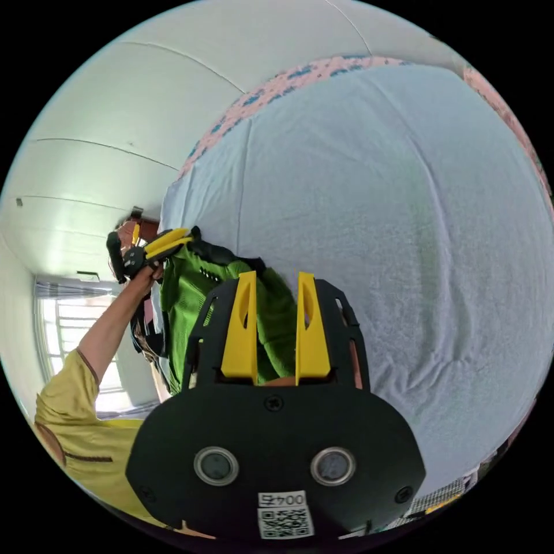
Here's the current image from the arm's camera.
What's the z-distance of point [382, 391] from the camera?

0.11 m

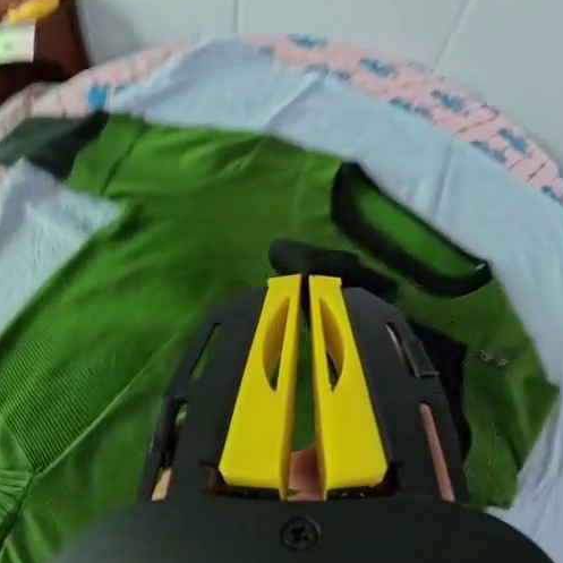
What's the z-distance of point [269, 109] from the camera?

0.46 m

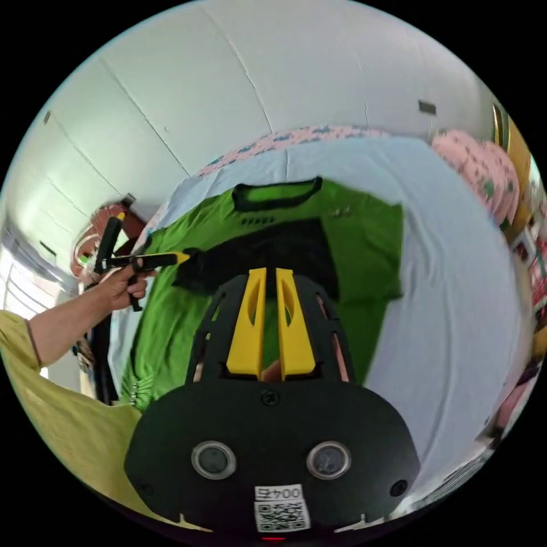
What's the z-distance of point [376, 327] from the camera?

0.16 m

